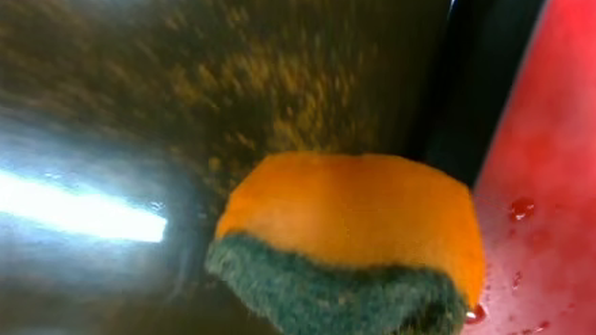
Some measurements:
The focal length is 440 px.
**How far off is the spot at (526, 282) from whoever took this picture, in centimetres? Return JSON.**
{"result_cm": 17.4}

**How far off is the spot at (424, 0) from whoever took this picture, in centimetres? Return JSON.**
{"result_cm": 13.3}

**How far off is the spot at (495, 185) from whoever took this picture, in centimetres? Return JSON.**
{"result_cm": 15.8}

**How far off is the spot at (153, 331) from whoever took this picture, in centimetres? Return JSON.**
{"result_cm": 17.6}

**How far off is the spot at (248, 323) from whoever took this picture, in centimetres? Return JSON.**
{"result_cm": 17.6}

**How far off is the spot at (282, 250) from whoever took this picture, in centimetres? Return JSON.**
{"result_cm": 7.2}

